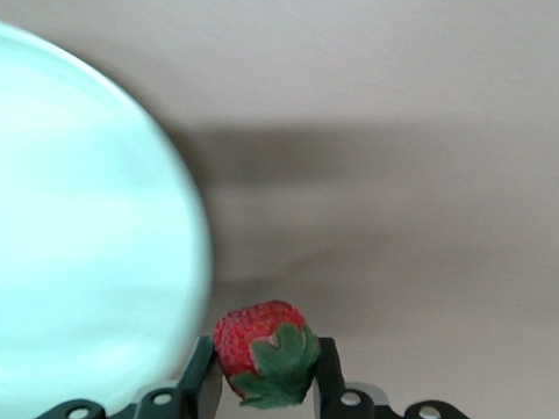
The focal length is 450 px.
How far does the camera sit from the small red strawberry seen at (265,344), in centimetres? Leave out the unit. 13.2
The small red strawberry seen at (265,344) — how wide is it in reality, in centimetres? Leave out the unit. 3.0
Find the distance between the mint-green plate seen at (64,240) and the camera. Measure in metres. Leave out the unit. 0.218
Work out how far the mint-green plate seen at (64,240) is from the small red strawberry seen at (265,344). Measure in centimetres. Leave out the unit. 13.7
